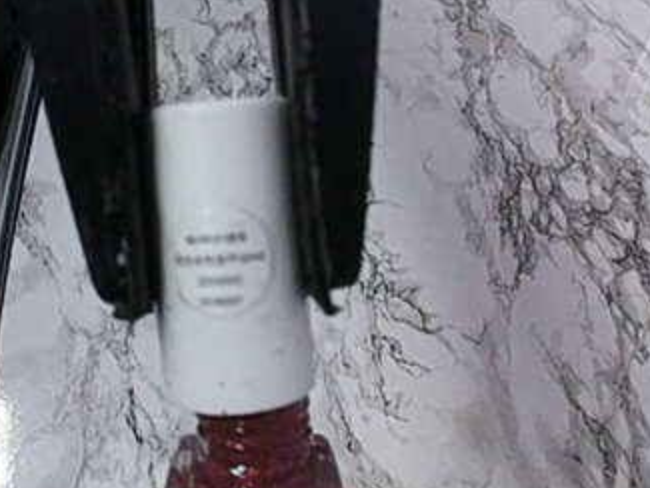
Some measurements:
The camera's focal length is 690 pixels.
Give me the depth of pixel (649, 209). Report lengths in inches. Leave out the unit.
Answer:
18.0
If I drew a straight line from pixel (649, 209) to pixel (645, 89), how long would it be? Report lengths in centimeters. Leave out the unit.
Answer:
15.5
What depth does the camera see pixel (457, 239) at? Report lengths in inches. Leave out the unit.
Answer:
16.4
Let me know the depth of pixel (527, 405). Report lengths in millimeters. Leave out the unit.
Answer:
350
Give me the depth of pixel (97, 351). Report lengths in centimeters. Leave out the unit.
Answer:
33.3
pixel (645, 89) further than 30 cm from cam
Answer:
Yes.
